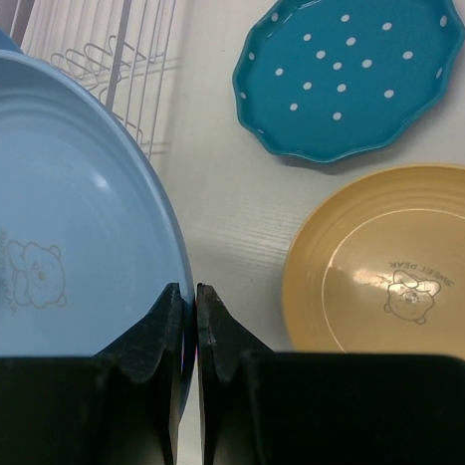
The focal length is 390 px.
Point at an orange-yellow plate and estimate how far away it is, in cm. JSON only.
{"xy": [397, 266], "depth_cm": 31.0}
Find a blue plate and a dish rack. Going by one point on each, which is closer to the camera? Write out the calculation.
Blue plate: at (334, 77), depth: about 36.1 cm
Dish rack: at (112, 45), depth: about 54.2 cm
Compare the depths: 36.1 < 54.2
Answer: blue plate
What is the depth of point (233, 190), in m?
0.402
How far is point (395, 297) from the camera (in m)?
0.307
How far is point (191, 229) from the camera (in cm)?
41.8
